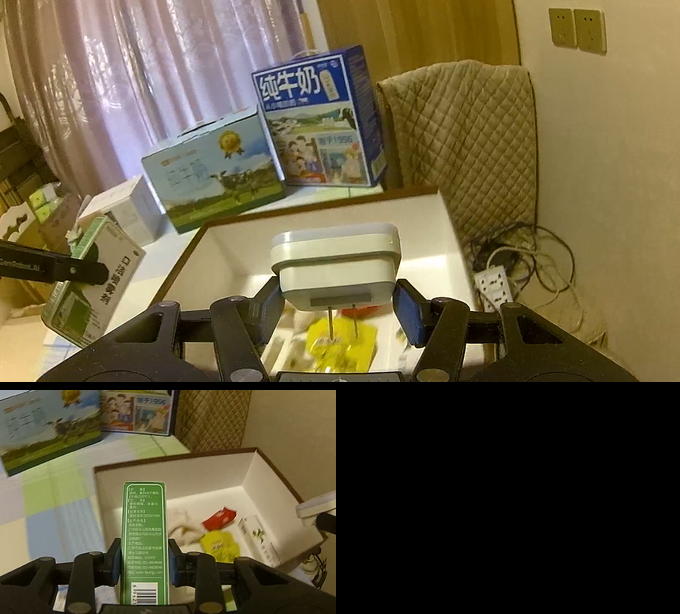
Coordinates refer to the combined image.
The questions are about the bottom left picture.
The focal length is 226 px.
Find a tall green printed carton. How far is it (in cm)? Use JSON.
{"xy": [145, 526], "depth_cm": 14.4}
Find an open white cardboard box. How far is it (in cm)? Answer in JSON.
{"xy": [257, 469], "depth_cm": 45.1}
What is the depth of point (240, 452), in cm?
43.6
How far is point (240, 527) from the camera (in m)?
0.427
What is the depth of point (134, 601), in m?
0.119
